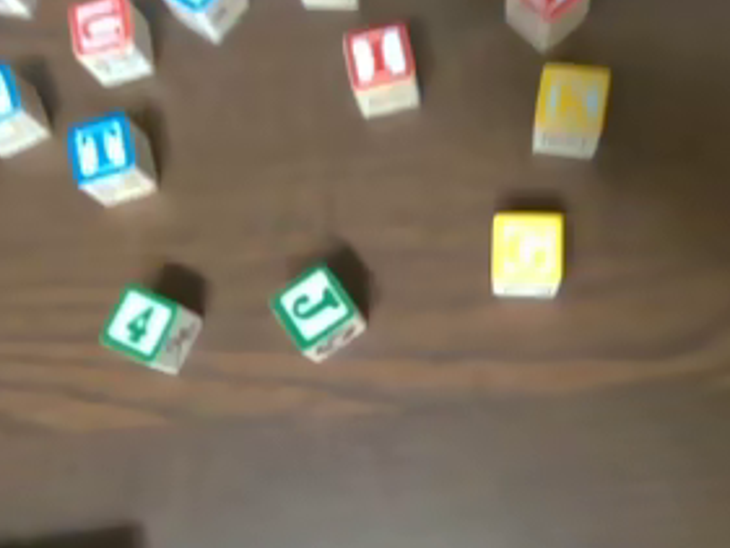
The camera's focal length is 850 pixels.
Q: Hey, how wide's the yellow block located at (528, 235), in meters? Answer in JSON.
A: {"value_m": 0.029}
